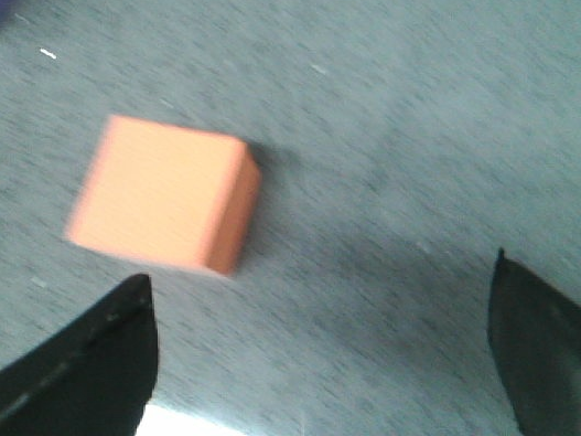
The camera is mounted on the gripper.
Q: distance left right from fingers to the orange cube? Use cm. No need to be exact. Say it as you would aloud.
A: Seven centimetres to the left
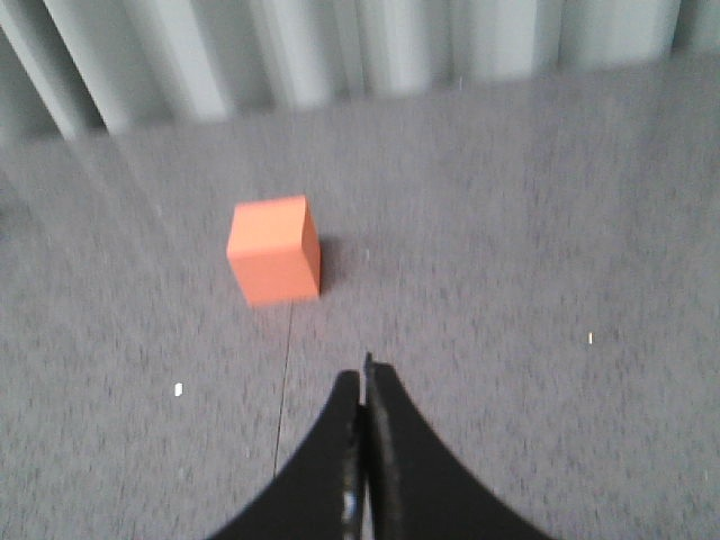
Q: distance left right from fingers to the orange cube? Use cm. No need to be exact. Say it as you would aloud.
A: Seven centimetres to the left
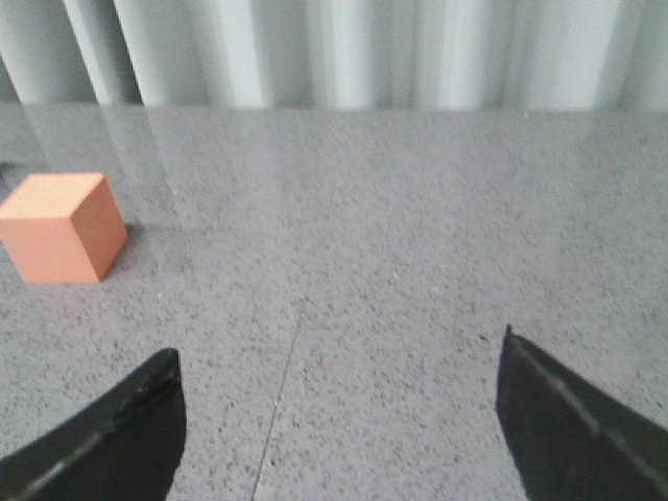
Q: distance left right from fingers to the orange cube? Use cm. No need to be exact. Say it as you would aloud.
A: Twenty centimetres to the left
